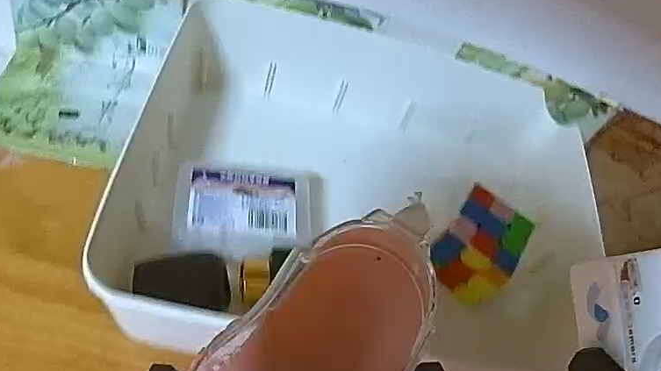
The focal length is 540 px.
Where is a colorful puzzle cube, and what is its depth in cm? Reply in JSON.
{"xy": [481, 243], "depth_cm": 33.5}
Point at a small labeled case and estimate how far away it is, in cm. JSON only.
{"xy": [247, 199], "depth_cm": 34.0}
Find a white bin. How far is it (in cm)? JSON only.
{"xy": [361, 110], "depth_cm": 43.2}
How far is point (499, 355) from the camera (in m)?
0.357
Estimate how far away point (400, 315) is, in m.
0.111
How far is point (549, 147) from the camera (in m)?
0.404
